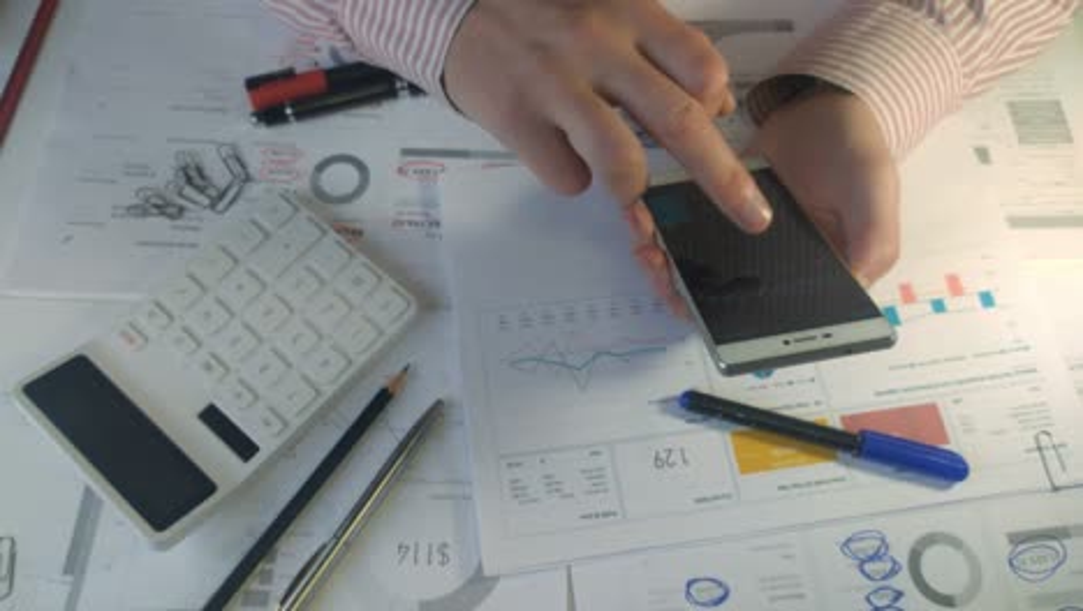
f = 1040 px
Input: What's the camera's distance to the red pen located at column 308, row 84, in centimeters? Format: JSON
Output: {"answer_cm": 54.2}
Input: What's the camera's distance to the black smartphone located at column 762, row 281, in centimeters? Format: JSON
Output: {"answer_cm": 47.7}
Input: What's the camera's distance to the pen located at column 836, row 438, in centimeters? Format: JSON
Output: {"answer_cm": 47.2}
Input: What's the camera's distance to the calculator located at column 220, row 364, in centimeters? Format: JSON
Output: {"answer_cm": 47.0}
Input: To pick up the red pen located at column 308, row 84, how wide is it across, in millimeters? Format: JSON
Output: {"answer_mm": 12}
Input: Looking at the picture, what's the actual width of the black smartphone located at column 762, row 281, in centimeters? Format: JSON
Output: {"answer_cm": 7.8}
